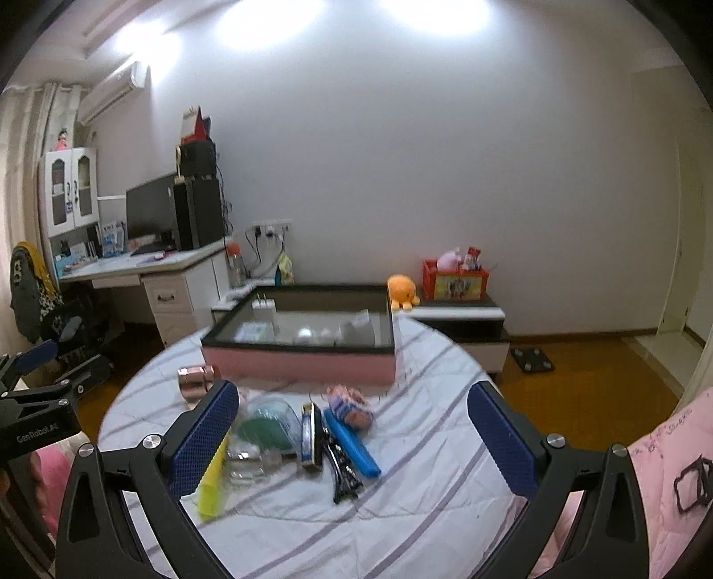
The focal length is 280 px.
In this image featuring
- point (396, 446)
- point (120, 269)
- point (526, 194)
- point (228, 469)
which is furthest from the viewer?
point (526, 194)

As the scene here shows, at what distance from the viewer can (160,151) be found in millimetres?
1301

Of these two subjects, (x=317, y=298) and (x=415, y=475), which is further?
(x=317, y=298)

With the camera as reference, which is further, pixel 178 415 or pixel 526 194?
pixel 526 194

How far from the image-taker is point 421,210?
1369 millimetres

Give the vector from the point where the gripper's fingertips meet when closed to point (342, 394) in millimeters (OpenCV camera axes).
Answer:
(-10, 57, 148)

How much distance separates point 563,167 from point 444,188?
0.856 m

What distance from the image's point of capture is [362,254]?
1.494 metres

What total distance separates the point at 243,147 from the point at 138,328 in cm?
185.8

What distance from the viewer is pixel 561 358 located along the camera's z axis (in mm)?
1404

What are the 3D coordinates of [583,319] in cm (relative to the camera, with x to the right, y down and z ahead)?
(174.6, 10.3, 150.3)

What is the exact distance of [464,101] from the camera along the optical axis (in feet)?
3.577

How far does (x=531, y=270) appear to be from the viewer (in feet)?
4.680

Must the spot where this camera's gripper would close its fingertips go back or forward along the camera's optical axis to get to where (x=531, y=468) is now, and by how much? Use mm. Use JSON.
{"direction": "back", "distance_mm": 74}

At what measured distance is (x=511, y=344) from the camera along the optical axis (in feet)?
5.205

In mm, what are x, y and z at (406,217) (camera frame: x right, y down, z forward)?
(295, -468, 1393)

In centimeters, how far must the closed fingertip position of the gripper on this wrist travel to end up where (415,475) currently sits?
16.2

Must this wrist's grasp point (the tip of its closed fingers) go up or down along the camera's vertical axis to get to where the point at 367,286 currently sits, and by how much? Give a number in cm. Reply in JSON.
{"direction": "up", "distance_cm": 7.4}

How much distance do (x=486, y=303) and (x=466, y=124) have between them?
3.221 feet

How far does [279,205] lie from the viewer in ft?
4.654

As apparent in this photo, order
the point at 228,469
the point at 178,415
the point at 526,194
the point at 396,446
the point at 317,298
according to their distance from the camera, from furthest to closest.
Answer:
the point at 526,194, the point at 317,298, the point at 178,415, the point at 396,446, the point at 228,469

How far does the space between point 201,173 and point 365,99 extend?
0.940 metres

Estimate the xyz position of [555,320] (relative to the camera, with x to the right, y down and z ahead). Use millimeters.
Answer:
(1436, 102, 1530)

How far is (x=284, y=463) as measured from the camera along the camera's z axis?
0.235 meters

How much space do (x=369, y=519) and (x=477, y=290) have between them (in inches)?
51.35

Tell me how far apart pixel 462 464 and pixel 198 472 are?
24.2 cm

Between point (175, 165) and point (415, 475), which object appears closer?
point (415, 475)
